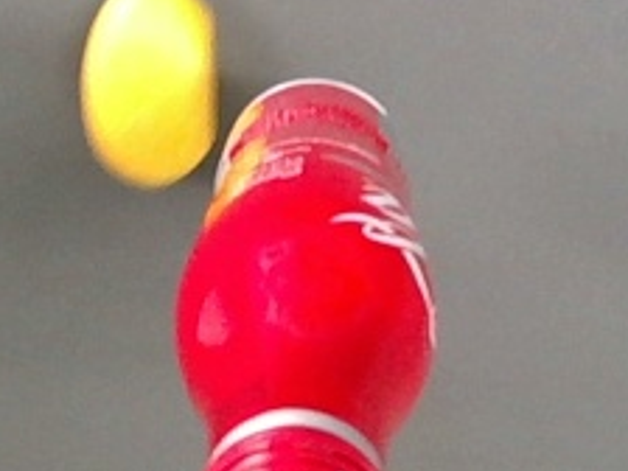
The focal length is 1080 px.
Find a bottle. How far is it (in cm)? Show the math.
Position in the image: (301, 304)
Endpoints: (182, 380), (430, 359)
Size in pixels = √((430 - 182)² + (380 - 359)²) = 249 px
True size ≈ 4.2 cm
Depth = focal length · true size / size in pixels = 1080 · 4.2 / 249 = 18.2 cm
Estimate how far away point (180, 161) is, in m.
0.43
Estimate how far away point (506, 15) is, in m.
0.45
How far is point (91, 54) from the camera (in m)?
0.42
